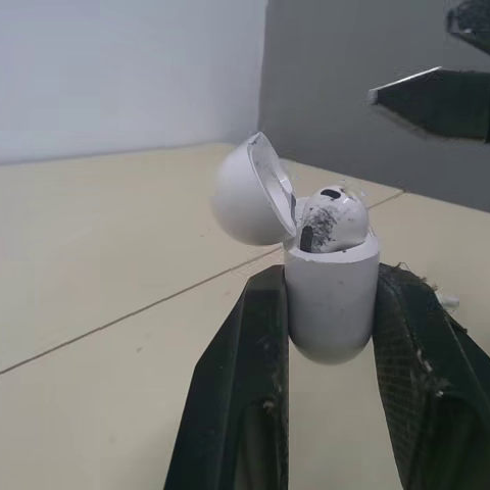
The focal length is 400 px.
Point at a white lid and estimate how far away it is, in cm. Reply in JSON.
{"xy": [253, 203], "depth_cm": 7.5}
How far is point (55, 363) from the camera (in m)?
0.209
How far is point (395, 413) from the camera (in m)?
0.070
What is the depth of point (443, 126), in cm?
14.1
